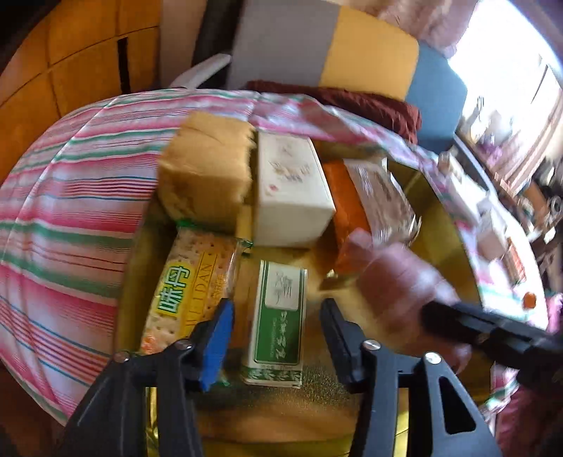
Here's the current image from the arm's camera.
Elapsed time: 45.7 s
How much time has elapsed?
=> 45.7 seconds
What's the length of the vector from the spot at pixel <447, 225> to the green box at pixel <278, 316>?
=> approx. 20.2 centimetres
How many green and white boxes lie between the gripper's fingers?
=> There is one green and white box between them.
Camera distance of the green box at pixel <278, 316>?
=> approx. 11.4 centimetres
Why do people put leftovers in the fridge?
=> Keeping leftovers cold slows spoilage so they stay safe to eat for longer.
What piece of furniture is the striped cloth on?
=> Table
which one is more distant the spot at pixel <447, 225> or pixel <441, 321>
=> the spot at pixel <447, 225>
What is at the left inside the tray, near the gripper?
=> A yellow packet
